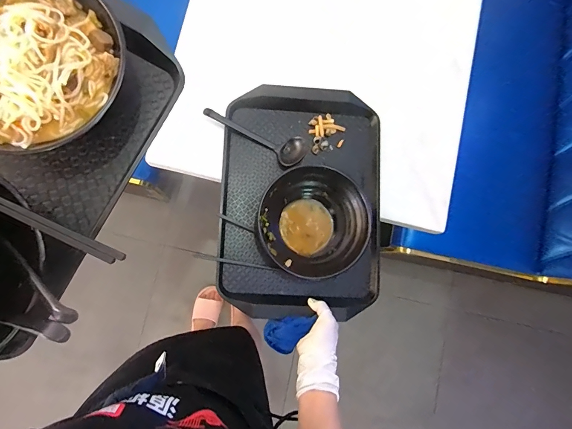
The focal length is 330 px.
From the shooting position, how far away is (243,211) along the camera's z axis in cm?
62.6

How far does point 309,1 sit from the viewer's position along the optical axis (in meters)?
0.725

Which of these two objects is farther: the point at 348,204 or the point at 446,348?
the point at 446,348

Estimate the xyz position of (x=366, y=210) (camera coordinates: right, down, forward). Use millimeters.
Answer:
(136, -6, 598)

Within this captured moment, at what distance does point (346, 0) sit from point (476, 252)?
3.280ft

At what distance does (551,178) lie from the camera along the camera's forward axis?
1122 mm

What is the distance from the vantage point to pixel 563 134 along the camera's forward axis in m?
1.105

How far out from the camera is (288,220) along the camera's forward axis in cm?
61.7

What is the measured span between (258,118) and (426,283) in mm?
1123

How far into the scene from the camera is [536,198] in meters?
1.156

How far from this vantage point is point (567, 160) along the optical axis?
109.0cm

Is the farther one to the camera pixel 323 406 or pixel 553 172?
pixel 553 172

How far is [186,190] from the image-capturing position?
4.240 ft

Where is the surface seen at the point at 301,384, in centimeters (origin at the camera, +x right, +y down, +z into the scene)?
(2.2, 26.3, 52.4)

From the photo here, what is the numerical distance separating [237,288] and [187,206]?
30.37 inches

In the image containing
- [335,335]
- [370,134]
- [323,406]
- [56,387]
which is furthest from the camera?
[56,387]

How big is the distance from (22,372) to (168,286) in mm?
555

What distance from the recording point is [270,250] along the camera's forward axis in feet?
1.831

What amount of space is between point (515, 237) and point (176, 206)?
119.6 cm

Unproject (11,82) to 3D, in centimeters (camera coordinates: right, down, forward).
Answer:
(-26.0, -12.5, 29.1)

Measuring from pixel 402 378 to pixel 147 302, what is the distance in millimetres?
1087

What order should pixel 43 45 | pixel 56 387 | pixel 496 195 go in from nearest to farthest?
1. pixel 43 45
2. pixel 56 387
3. pixel 496 195
